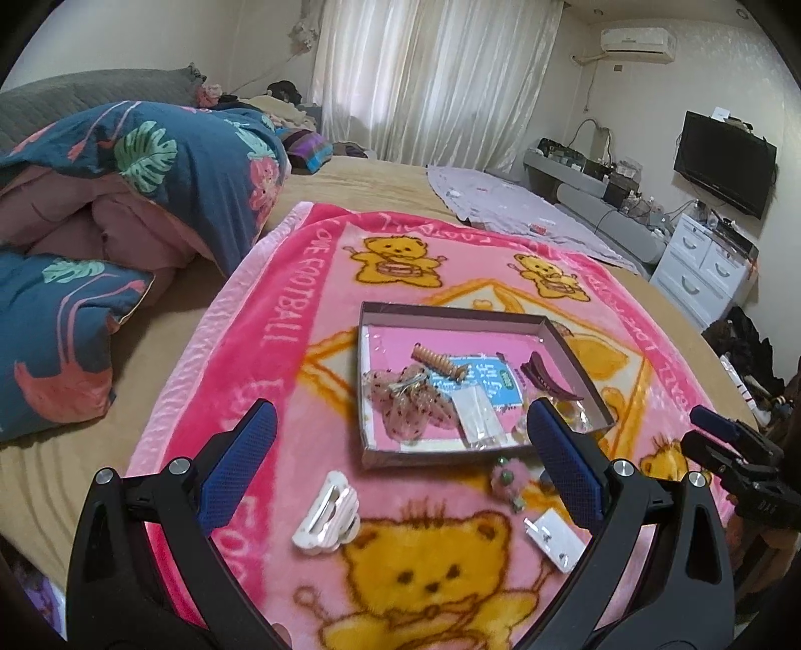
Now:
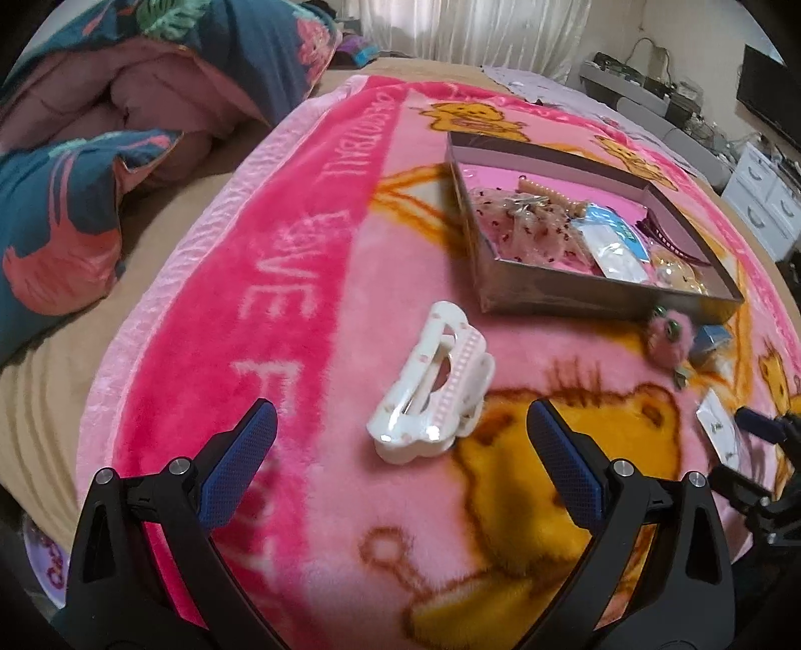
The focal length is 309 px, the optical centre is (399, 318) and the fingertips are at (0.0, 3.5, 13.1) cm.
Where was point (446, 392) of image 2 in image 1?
[332, 523]
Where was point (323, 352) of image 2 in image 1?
[268, 492]
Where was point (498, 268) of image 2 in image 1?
[368, 452]
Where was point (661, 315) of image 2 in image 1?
[501, 465]
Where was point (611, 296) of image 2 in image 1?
[456, 458]
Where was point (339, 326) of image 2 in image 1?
[277, 478]
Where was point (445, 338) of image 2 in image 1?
[334, 493]
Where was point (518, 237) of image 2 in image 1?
[395, 416]
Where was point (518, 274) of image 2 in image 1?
[383, 455]
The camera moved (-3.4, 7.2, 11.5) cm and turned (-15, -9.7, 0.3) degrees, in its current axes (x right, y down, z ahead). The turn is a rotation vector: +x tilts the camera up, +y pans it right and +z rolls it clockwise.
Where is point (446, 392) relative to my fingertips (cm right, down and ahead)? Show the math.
Match in image 1: (332, 523)
Lens distortion: too large to triangulate
Estimated depth: about 11.9 cm
Right of the camera = (x - centre x) * depth / focal length = (446 - 399) * 11.9 / 309 = 1.8 cm
Down from the camera = (y - centre y) * depth / focal length = (392 - 318) * 11.9 / 309 = 2.8 cm
Offset = (right, down, depth) - fingertips = (1.8, 2.8, 11.9) - (0.0, 3.5, 13.1) = (1.8, -0.7, -1.2) cm
Between the fingers? yes
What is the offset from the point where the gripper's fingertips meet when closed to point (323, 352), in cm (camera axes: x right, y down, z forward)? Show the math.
Match in image 1: (268, 492)
Lens distortion: too large to triangulate
Estimated depth: about 15.9 cm
Right of the camera = (x - centre x) * depth / focal length = (323 - 399) * 15.9 / 309 = -3.9 cm
Down from the camera = (y - centre y) * depth / focal length = (352 - 318) * 15.9 / 309 = 1.7 cm
Offset = (right, down, depth) - fingertips = (-3.9, 1.7, 15.9) - (0.0, 3.5, 13.1) = (-3.9, -1.8, 2.8) cm
Between the fingers? no
